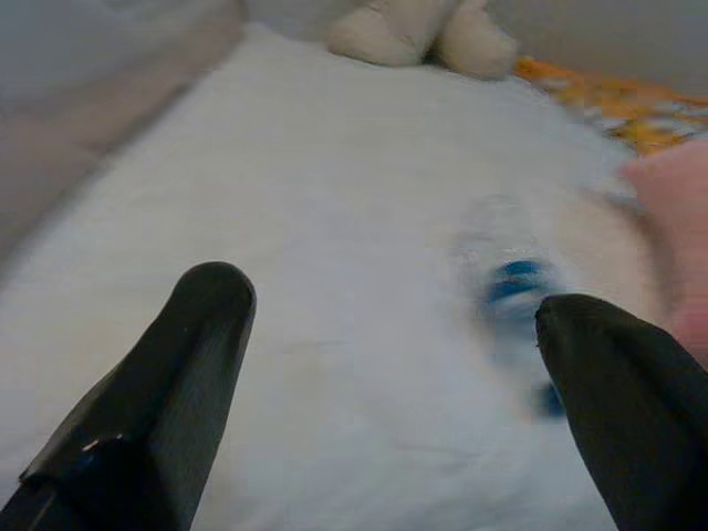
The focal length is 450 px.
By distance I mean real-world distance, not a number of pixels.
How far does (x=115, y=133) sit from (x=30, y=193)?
16.7cm

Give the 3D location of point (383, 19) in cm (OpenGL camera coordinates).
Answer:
(6.1, 58.9, -106.8)

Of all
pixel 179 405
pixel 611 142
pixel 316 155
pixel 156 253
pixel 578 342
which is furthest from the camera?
pixel 611 142

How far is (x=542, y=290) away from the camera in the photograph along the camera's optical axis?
1.144 ft

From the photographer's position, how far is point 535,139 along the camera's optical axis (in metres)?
0.821

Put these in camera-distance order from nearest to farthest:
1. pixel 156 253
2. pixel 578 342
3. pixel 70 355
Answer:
pixel 578 342, pixel 70 355, pixel 156 253

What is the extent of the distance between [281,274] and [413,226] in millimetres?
166

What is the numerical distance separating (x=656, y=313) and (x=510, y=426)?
0.219 meters

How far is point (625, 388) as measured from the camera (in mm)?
72

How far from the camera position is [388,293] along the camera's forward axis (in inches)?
14.94

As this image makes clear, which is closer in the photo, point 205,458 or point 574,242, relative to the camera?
point 205,458

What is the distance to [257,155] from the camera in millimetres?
547

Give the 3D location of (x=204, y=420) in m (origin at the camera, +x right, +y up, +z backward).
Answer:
(-0.025, -0.026, -0.074)

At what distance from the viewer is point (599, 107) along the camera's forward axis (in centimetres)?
103.4

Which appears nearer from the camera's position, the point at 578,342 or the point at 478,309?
the point at 578,342

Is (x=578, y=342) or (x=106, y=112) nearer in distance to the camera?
(x=578, y=342)

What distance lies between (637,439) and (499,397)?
0.262 metres

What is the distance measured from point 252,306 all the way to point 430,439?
23.0 centimetres

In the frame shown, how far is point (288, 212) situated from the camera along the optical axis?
45.3 cm

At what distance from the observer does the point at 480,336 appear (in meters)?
0.356

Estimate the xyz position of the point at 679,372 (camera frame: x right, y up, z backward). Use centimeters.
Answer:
(4.8, -1.6, -6.6)

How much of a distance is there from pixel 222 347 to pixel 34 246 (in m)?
0.342

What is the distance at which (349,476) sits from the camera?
0.903 feet
